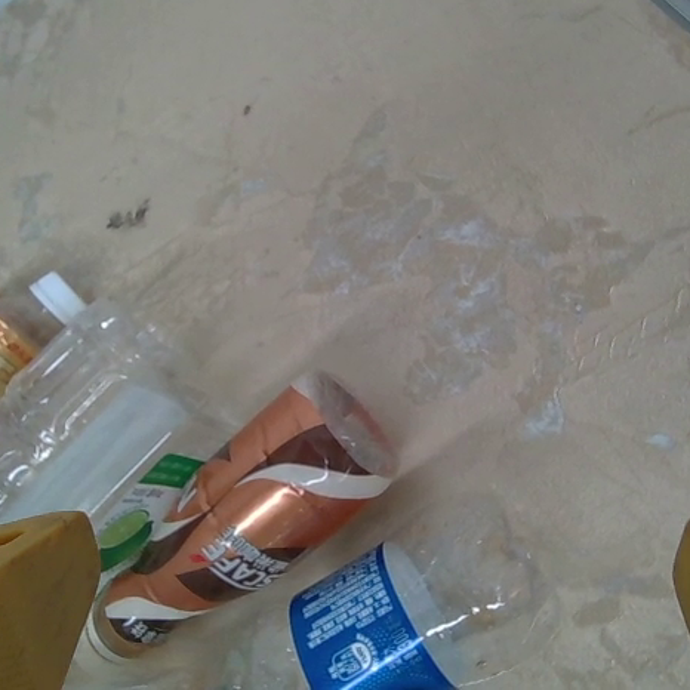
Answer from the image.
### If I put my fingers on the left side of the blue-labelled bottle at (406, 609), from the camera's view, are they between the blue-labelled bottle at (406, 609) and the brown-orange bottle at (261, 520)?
yes

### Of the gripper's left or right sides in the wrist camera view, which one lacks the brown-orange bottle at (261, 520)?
right

